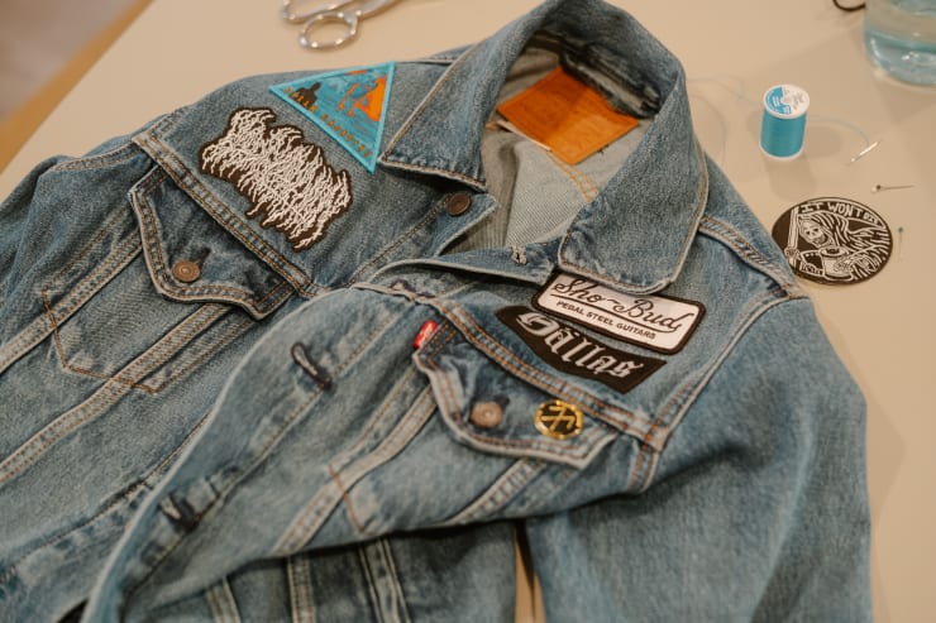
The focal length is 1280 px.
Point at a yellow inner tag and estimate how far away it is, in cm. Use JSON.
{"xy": [567, 116], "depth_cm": 79.1}
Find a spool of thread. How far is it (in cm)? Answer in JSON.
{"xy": [783, 121], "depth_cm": 77.7}
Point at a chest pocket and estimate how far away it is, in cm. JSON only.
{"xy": [156, 292], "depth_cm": 74.1}
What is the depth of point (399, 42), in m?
0.91
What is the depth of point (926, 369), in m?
0.71
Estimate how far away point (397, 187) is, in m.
0.76
